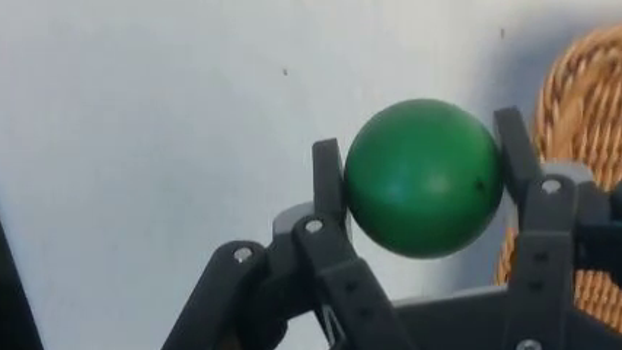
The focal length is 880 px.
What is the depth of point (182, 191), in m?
0.522
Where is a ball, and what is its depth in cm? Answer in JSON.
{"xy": [421, 178], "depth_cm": 19.6}
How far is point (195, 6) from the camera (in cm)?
45.0
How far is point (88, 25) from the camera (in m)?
0.460
